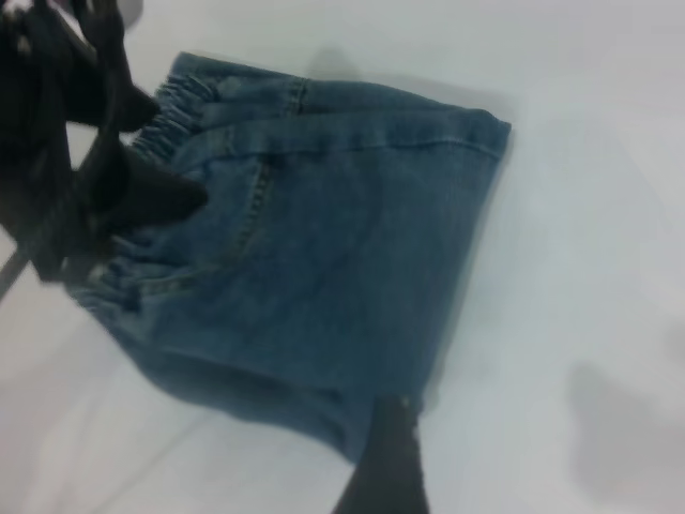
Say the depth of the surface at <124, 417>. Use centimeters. 45.1 centimeters
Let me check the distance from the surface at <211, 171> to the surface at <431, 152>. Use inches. 6.0 inches
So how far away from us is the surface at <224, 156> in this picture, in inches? 17.4 inches
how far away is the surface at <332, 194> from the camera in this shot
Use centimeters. 40.9 centimeters
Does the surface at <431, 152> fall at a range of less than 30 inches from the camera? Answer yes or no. yes
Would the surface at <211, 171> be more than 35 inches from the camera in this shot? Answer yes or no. no
